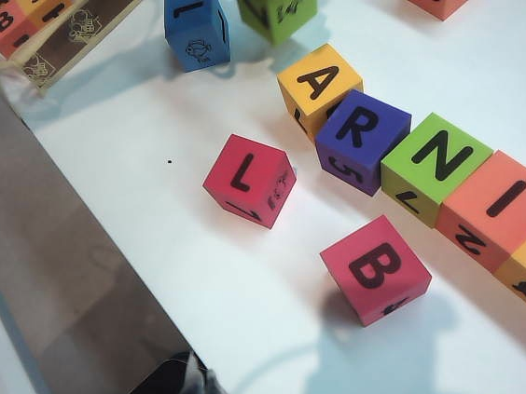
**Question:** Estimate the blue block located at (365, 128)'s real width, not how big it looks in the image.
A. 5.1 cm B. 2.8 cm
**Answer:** A

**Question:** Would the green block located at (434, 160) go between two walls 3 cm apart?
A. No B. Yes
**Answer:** A

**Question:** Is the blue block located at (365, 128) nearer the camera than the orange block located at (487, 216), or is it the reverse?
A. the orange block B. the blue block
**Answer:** A

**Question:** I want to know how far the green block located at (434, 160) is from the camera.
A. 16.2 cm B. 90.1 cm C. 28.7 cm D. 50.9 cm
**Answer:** C

